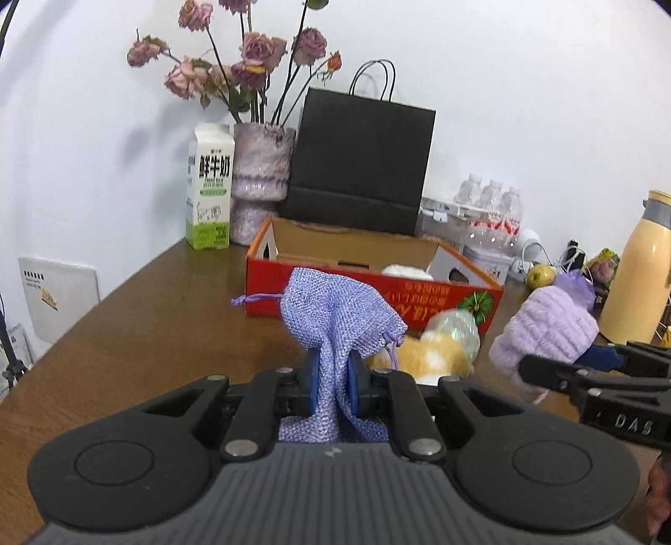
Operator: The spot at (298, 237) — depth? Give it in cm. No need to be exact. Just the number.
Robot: 55
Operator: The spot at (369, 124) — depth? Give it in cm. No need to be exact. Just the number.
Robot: 53
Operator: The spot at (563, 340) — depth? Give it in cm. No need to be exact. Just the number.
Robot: 15
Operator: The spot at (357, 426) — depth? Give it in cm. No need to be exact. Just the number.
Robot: 12
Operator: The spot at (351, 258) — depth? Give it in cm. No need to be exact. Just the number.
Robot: 57
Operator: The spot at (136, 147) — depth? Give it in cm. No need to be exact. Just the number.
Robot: 60
